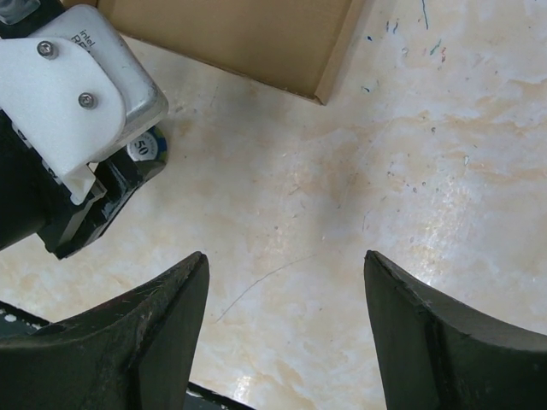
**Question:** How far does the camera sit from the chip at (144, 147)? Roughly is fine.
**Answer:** about 12 in

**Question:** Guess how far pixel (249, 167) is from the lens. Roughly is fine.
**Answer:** about 11 in

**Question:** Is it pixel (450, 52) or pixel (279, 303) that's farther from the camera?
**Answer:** pixel (279, 303)

